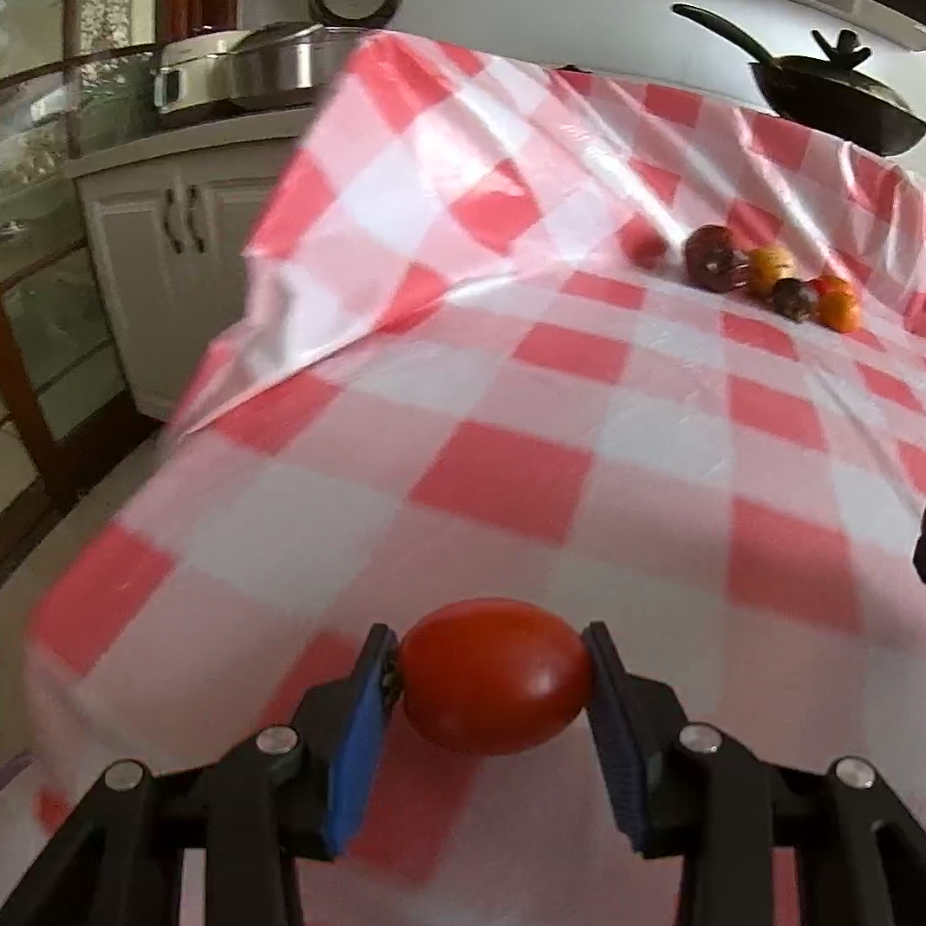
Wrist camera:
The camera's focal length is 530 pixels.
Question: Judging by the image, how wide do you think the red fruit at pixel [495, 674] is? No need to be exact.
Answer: 4 cm

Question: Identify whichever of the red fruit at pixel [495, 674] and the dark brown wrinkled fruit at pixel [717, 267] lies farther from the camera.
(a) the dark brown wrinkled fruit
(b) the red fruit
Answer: (a)

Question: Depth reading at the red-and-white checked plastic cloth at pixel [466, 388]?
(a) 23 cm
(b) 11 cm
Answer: (a)

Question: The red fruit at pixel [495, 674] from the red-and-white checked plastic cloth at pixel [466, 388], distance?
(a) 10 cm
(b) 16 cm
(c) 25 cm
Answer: (b)

